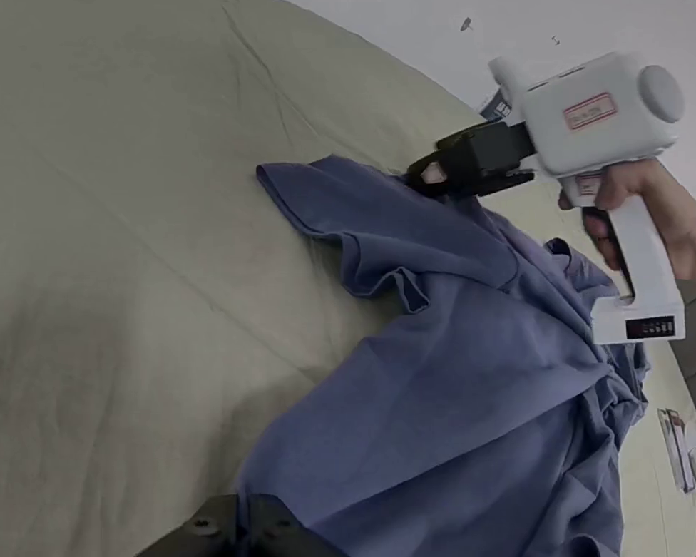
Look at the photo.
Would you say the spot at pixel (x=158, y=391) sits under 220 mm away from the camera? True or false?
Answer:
True
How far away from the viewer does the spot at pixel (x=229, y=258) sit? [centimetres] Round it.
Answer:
Around 18 cm
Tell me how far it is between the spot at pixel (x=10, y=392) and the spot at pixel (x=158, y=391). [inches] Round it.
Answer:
Around 2 in
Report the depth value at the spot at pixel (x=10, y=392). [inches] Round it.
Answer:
Around 3 in
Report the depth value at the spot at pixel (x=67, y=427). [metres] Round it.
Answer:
Around 0.10 m
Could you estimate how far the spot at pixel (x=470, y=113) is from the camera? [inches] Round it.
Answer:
Around 36 in
